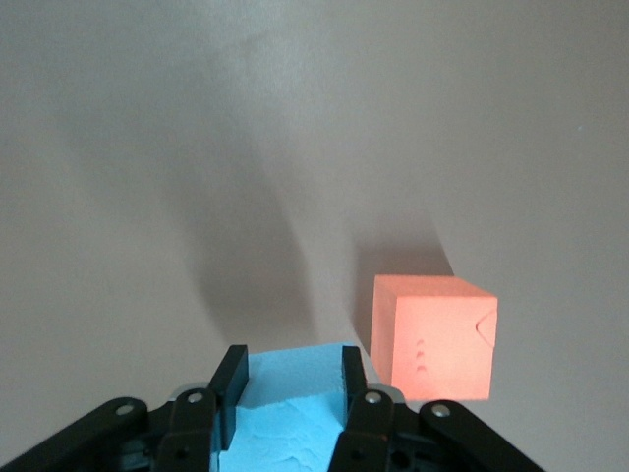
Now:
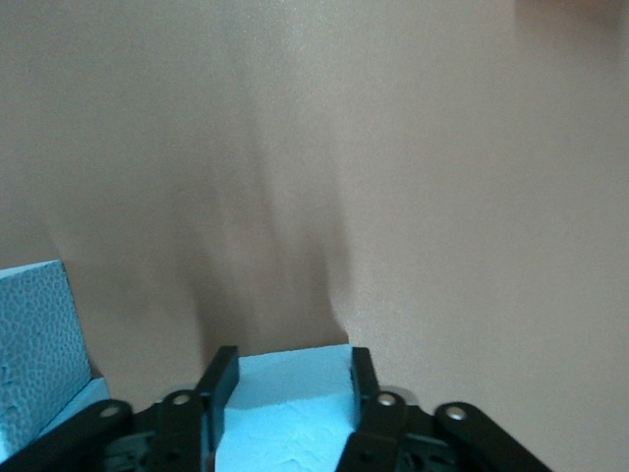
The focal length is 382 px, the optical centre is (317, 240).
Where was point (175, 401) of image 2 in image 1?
on the gripper
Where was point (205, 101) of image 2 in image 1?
out of view
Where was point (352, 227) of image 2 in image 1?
out of view
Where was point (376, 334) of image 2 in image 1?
out of view
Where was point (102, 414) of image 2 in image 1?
on the gripper
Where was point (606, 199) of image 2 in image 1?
out of view
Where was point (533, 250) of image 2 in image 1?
out of view
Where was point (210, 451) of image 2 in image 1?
on the gripper
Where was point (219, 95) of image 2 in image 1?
out of view
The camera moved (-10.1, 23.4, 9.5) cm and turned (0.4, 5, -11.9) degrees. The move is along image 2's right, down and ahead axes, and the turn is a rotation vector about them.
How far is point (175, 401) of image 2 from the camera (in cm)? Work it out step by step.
In image 1: it moves with the camera, so can't triangulate
Depth by eye ≈ 11.5 cm
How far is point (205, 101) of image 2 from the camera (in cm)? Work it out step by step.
In image 1: out of view, so can't triangulate
Depth by eye ≈ 17.4 cm
